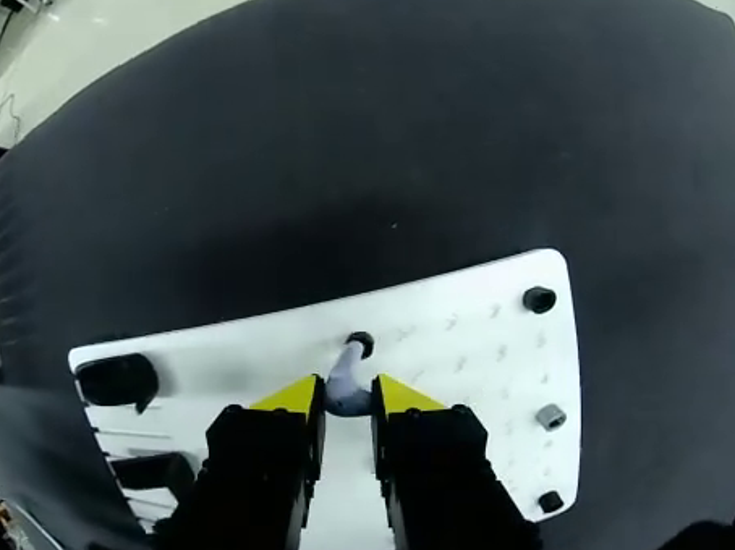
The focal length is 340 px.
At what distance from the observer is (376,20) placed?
0.145 m

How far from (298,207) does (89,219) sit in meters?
0.145

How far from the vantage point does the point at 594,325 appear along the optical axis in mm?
143

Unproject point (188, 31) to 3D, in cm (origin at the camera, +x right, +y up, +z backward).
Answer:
(-11.3, 15.3, -15.4)

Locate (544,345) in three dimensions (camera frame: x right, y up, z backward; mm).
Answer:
(81, -33, -140)

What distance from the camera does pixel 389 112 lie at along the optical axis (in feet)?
0.481

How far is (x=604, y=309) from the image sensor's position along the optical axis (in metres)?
0.142

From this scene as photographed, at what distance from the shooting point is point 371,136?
14.8 centimetres

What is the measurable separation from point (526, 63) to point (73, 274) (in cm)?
30.1

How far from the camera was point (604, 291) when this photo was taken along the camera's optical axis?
5.58 inches

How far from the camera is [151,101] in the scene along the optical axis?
156 mm

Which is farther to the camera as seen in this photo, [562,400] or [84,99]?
[84,99]

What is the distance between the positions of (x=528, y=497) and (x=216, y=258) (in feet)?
0.686

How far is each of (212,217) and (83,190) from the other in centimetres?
11.4

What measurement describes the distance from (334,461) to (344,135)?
6.17 inches

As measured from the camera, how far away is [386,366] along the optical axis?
0.479 feet

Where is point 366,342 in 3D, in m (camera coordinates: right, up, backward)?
(0.000, -0.028, -0.141)

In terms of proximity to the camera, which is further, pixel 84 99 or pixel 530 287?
pixel 84 99

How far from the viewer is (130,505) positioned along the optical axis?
165 mm

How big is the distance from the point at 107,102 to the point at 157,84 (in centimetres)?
4.8
